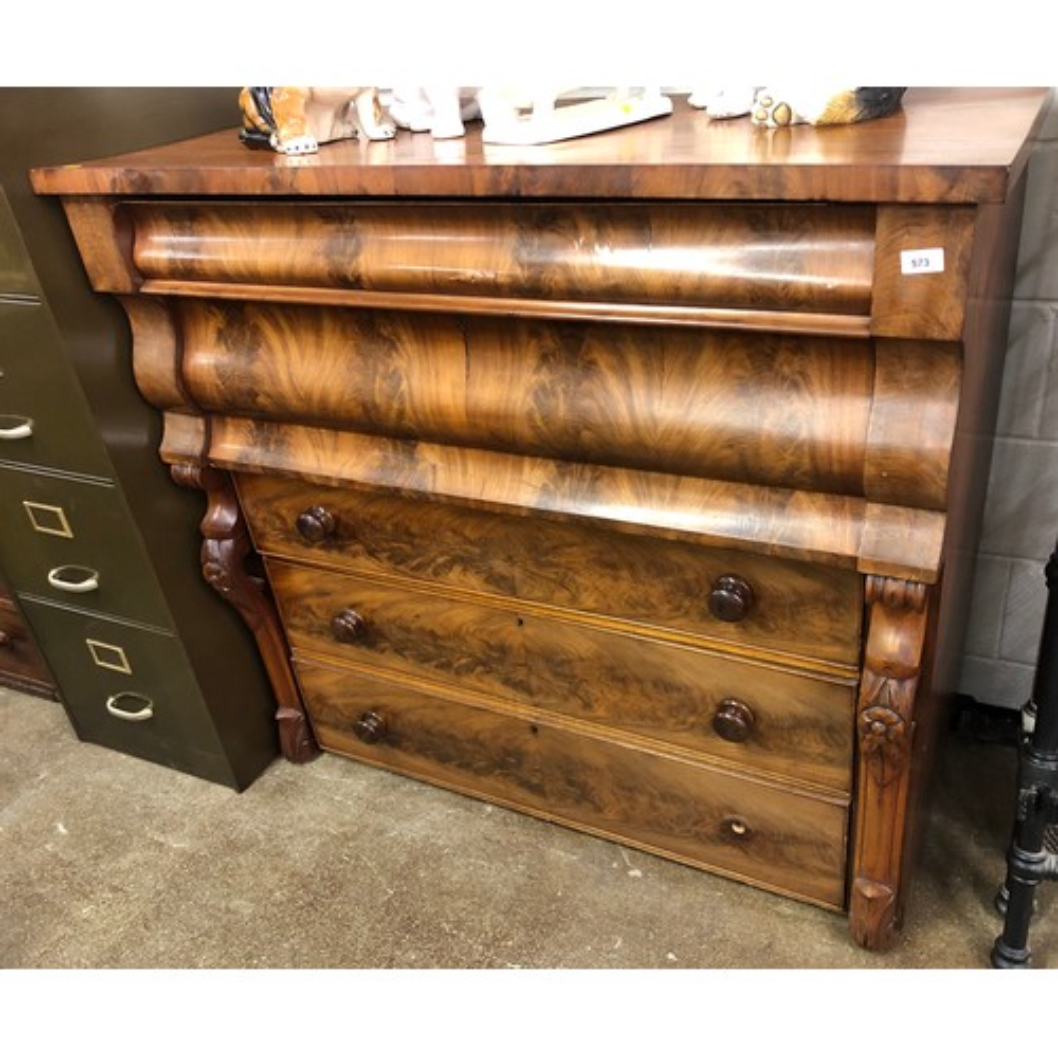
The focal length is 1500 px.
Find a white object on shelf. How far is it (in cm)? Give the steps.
Position in the image: (570, 117)
Endpoints: (483, 130), (671, 102)
Size in the image = sqrt((671 - 483)^2 + (130 - 102)^2) = 190 px
Actual size: about 25.6 cm
Depth = focal length * actual size / size in the image = 1500 * 25.6 / 190 = 202.1 cm
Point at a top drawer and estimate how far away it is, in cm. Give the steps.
Position in the image: (574, 259)
Endpoints: (98, 278), (968, 271)
Size in the image = sqrt((968 - 98)^2 + (278 - 271)^2) = 870 px
Actual size: about 111.2 cm
Depth = focal length * actual size / size in the image = 1500 * 111.2 / 870 = 191.7 cm
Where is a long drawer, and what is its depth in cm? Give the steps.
Position in the image: (563, 568)
Endpoints: (246, 508), (860, 618)
Size in the image = sqrt((860 - 246)^2 + (618 - 508)^2) = 624 px
Actual size: about 92.3 cm
Depth = focal length * actual size / size in the image = 1500 * 92.3 / 624 = 221.9 cm
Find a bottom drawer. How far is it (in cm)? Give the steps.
Position in the image: (589, 783)
Endpoints: (305, 695), (843, 860)
Size in the image = sqrt((843 - 305)^2 + (860 - 695)^2) = 563 px
Actual size: about 91.0 cm
Depth = focal length * actual size / size in the image = 1500 * 91.0 / 563 = 242.5 cm
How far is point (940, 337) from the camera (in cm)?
177.0
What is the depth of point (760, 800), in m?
2.261
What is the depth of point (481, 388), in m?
2.089
